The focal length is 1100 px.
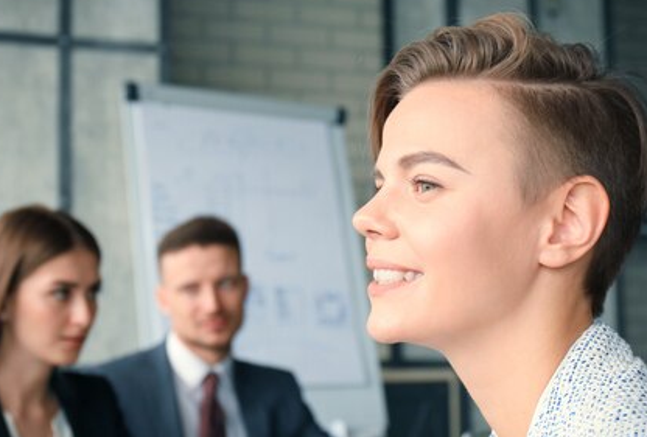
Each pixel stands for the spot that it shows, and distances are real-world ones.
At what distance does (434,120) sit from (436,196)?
81mm

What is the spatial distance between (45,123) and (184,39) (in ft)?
3.03

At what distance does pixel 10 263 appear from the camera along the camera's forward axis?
226cm

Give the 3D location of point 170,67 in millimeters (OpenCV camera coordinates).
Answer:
(-625, -615, 4522)

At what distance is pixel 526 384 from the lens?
1.07 meters

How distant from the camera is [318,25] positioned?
5.00 m

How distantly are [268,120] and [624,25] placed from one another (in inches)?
93.9

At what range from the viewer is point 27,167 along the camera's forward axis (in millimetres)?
3999

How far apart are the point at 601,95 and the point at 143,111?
118 inches

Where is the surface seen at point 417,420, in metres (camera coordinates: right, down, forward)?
(0.40, 0.85, 4.63)

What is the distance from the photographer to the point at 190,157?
3.99m

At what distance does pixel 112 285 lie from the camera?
4051mm

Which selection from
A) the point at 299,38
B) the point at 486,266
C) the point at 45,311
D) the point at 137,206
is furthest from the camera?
the point at 299,38

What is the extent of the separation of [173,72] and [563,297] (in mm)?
3796

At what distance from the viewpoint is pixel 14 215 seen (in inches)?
90.2

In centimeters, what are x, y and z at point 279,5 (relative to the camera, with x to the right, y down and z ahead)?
(-20, -95, 495)

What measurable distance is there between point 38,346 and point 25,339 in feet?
0.09

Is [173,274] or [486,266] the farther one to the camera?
[173,274]

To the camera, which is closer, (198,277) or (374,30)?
(198,277)

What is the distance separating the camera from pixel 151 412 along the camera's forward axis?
2.91 m

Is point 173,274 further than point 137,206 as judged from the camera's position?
No

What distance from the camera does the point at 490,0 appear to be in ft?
16.2

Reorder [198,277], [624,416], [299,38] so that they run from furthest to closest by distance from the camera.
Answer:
1. [299,38]
2. [198,277]
3. [624,416]
